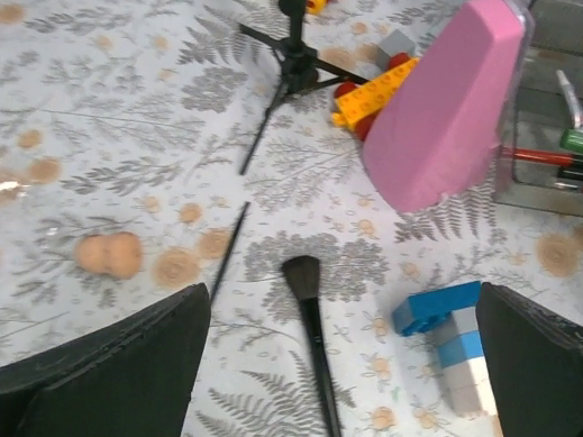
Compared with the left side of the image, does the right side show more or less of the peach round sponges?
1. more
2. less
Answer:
2
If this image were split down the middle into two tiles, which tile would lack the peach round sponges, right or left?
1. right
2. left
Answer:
1
